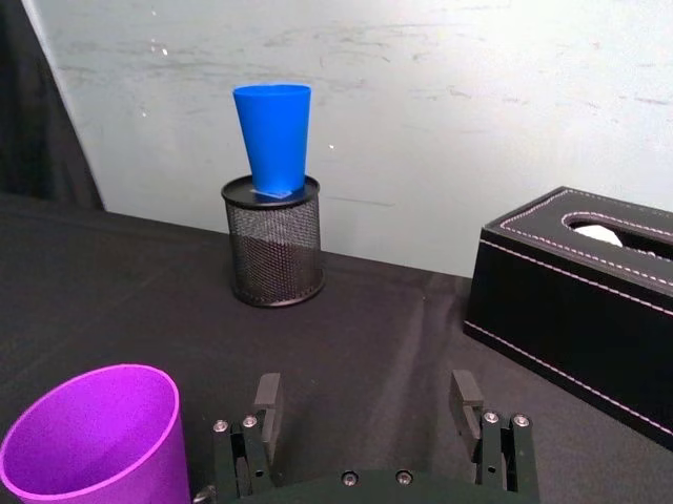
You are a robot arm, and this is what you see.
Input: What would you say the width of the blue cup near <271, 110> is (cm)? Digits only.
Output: 5.0
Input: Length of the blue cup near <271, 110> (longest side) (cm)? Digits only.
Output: 9.5
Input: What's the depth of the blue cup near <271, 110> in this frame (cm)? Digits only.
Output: 31.1
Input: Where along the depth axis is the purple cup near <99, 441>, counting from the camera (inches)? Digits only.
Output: 7.6
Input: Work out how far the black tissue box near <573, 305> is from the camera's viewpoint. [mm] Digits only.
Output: 256
